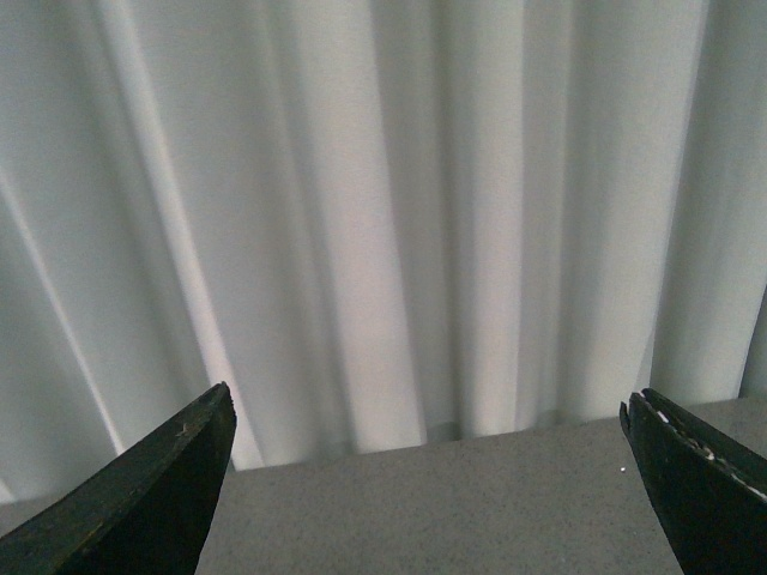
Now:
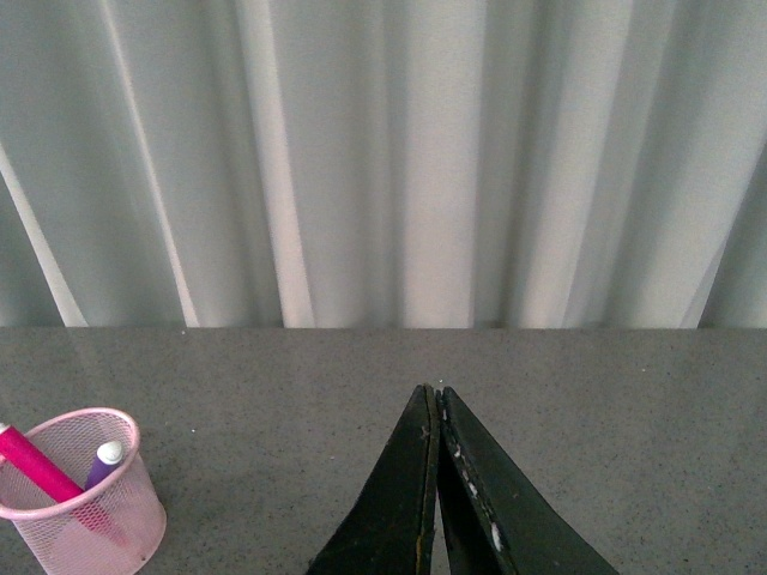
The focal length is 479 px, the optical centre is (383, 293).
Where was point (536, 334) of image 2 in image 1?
[490, 443]
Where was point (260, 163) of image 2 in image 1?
[187, 314]
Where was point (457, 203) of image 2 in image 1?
[389, 330]
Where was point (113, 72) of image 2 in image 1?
[22, 249]
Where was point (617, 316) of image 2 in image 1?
[569, 407]
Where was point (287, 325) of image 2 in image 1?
[235, 467]
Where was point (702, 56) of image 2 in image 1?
[596, 170]
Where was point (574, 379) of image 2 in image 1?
[532, 493]
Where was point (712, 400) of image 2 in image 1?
hidden
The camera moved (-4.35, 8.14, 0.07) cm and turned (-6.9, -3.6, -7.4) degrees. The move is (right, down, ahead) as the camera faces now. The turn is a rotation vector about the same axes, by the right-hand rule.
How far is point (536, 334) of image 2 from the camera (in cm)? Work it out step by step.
Match in image 1: (490, 443)
Lens distortion: small
Corrected for the turn = (490, 443) rotated by (6.9, 3.6, 7.4) degrees = (502, 398)
Parallax in y = 398 - 334 = 64 px
Pixels from centre = 398 - 293 = 105 px
Depth = (focal length * move down - pixels from centre * move ahead) / parallax = (479 * 8.14 - 105 * 0.07) / 64 = (3899.06 - 7.35) / 64 = 3891.71 / 64 = 60.8 cm
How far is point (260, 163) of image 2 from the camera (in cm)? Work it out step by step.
Match in image 1: (187, 314)
Lens distortion: small
Corrected for the turn = (187, 314) rotated by (6.9, 3.6, 7.4) degrees = (223, 233)
Parallax in y = 233 - 163 = 70 px
Pixels from centre = 233 - 293 = -60 px
Depth = (focal length * move down - pixels from centre * move ahead) / parallax = (479 * 8.14 - (-60) * 0.07) / 70 = (3899.06 - (-4.2)) / 70 = 3903.26 / 70 = 55.8 cm
